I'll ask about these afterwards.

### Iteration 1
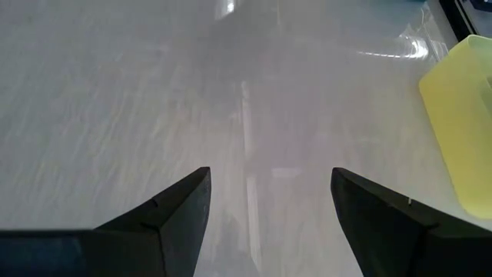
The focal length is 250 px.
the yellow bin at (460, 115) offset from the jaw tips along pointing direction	151mm
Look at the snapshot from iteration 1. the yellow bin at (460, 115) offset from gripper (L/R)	Right: 212mm

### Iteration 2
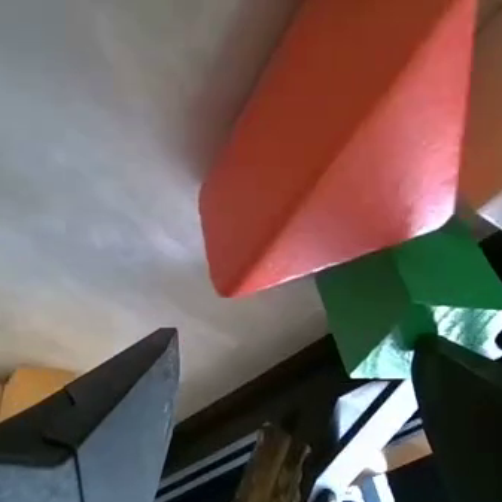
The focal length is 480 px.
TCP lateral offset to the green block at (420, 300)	Right: 25mm

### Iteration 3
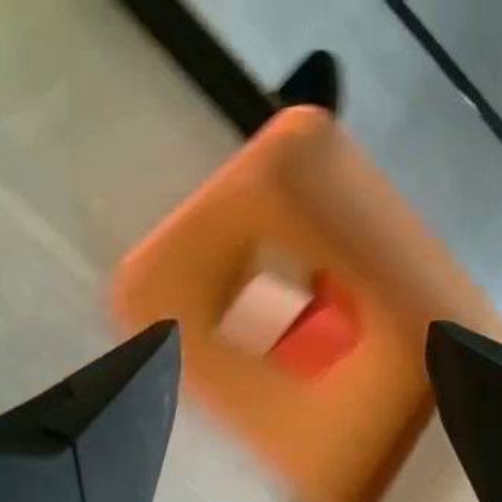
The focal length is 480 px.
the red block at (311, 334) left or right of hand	Right
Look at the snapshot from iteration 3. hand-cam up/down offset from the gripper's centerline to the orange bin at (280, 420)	Down: 108mm
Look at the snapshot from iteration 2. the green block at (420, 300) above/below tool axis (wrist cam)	Up: 13mm
